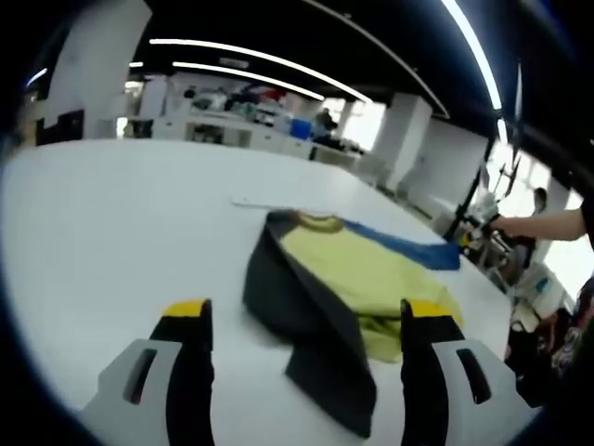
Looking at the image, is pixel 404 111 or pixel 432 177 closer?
pixel 404 111

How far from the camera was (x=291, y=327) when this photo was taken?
0.545 feet

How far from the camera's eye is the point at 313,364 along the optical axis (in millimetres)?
154

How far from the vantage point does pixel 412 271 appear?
0.329 meters

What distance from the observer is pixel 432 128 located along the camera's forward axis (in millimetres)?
3781

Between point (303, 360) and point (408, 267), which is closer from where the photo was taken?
point (303, 360)

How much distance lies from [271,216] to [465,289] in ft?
1.657

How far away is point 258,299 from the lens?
0.620 ft

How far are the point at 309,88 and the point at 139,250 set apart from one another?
677.3cm

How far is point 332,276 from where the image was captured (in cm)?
27.6

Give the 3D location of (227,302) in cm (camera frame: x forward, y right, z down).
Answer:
(19.2, -8.5, 9.3)

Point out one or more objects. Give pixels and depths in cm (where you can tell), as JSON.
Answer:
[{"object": "white table", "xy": [121, 223]}, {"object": "garment", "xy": [362, 274], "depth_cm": 30.1}, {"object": "dark grey sleeve", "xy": [316, 344], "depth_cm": 16.8}]

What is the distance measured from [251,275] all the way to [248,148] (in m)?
2.133

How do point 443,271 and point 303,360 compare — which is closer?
point 303,360

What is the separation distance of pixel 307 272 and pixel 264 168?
534 millimetres

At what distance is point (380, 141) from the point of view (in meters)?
4.033

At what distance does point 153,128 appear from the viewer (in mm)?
1388

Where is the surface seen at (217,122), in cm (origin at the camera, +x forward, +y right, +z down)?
(191.7, -100.6, -109.9)
